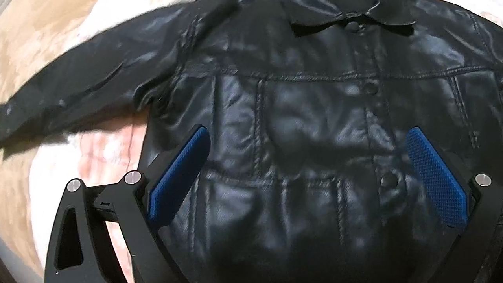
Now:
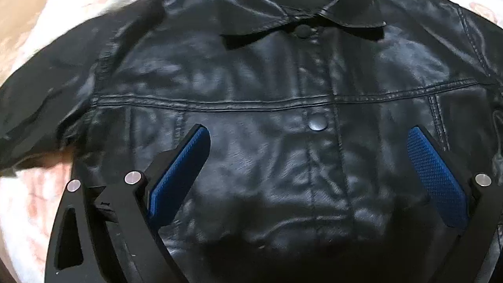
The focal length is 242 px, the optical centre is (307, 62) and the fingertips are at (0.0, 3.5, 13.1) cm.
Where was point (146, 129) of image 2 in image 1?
[230, 93]
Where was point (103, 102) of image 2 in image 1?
[187, 70]
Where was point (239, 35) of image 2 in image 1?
[305, 26]
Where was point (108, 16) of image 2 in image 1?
[186, 4]
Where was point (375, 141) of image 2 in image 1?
[411, 106]
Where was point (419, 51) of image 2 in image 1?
[440, 44]
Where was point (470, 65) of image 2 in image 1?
[481, 56]
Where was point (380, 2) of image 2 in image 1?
[410, 8]
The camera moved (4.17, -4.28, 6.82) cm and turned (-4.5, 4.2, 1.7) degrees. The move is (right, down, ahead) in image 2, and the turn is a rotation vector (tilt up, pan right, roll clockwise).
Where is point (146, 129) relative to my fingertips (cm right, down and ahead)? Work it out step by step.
Same point in image 1: (230, 93)
Lens distortion: too large to triangulate
Depth by eye ≈ 16.7 cm
Right of the camera ≈ -13.7 cm
Down from the camera ≈ 5.7 cm
Offset = (right, down, depth) - fingertips = (-13.7, 5.7, 16.7) - (0.0, 3.5, 13.1) = (-13.7, 2.2, 3.6) cm
Between the fingers? no
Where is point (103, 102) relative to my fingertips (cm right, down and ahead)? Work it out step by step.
Same point in image 1: (187, 70)
Lens distortion: too large to triangulate
Depth by eye ≈ 16.3 cm
Right of the camera ≈ -18.9 cm
Down from the camera ≈ 3.7 cm
Offset = (right, down, depth) - fingertips = (-18.9, 3.7, 16.3) - (0.0, 3.5, 13.1) = (-18.9, 0.2, 3.2) cm
Between the fingers? no
